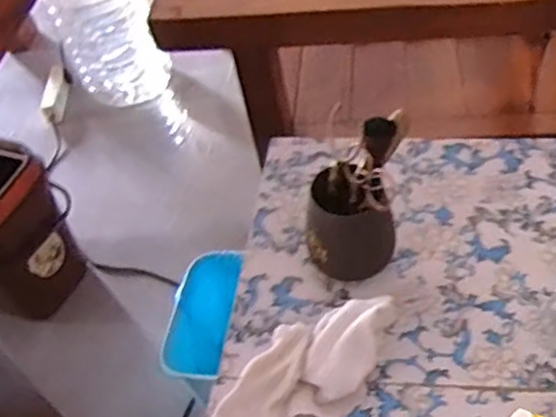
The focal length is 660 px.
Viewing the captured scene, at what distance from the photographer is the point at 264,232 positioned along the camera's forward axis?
638mm

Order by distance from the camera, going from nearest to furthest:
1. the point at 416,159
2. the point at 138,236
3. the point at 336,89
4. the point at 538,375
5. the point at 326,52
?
the point at 538,375 < the point at 416,159 < the point at 336,89 < the point at 326,52 < the point at 138,236

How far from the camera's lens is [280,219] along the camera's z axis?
0.652 metres

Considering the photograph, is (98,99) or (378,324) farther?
(98,99)

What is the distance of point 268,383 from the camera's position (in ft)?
1.631

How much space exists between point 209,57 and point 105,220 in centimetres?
49.3

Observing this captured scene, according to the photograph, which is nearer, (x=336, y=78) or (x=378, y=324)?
(x=378, y=324)

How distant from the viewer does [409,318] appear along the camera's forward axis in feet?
1.802

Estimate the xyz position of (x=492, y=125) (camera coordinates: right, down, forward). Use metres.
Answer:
(0.308, -0.119, 0.920)

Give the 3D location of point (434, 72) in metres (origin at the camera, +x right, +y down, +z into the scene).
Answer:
(0.244, -0.210, 1.009)

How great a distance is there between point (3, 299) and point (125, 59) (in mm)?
706

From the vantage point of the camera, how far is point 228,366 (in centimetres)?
54.6

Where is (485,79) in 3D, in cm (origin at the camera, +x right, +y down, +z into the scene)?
(31.9, -19.6, 98.7)

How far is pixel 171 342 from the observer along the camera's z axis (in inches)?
38.54

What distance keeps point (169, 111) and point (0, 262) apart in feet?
2.376

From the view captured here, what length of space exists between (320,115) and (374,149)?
0.453m

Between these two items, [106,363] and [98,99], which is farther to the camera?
[98,99]

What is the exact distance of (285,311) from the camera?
0.573 metres

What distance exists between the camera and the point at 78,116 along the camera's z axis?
1.770 m

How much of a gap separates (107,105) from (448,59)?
1.026 metres

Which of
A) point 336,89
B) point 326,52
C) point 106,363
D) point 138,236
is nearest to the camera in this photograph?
point 336,89

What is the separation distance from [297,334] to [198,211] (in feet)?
4.311

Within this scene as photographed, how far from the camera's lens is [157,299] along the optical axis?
4.440 ft
